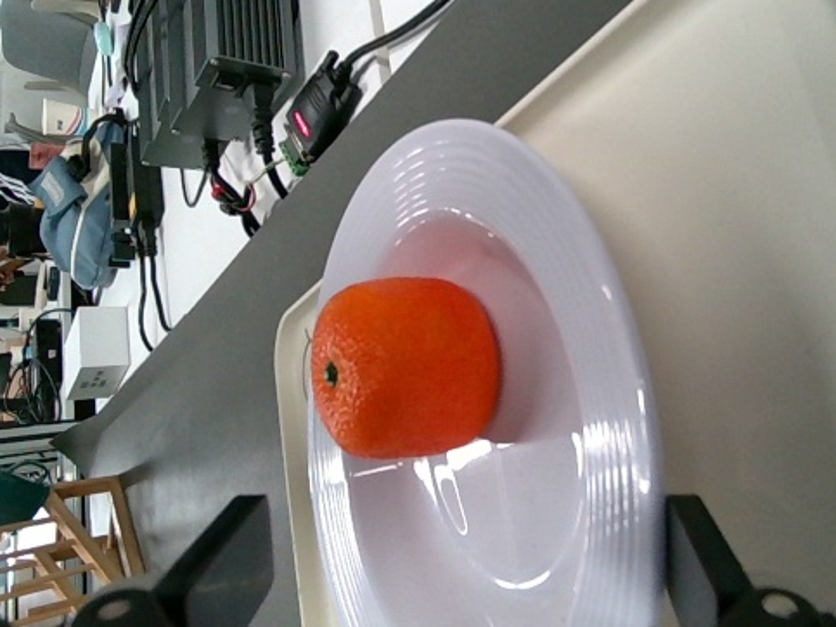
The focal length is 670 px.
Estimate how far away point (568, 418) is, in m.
0.226
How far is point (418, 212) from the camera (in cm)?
24.3
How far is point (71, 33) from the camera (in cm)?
246.5
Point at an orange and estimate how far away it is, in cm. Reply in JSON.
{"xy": [407, 361], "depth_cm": 21.8}
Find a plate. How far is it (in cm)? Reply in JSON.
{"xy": [495, 565], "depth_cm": 25.5}
